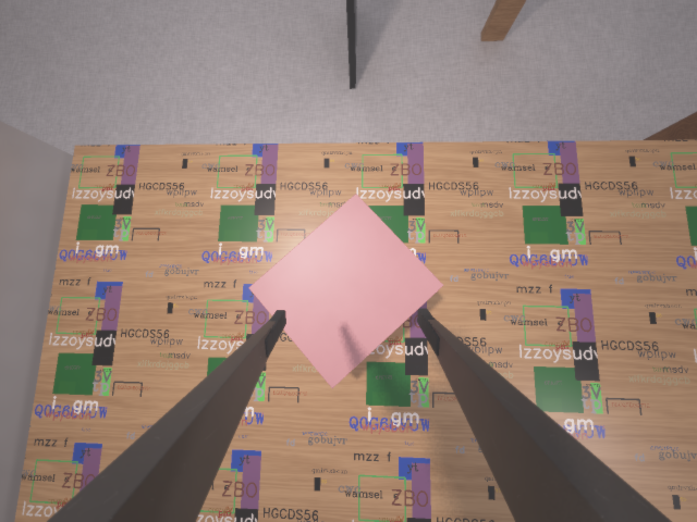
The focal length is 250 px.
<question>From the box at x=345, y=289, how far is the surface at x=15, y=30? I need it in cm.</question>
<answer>272.8</answer>
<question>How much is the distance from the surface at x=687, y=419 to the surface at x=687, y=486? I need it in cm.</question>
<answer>7.9</answer>
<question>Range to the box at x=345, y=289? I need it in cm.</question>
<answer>25.7</answer>
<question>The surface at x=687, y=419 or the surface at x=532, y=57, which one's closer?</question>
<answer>surface at x=687, y=419</answer>
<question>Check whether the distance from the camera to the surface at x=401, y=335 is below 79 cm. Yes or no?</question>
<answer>Yes</answer>
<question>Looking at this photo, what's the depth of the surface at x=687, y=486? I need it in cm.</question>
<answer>30.5</answer>
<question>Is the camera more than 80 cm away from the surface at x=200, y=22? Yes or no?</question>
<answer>Yes</answer>
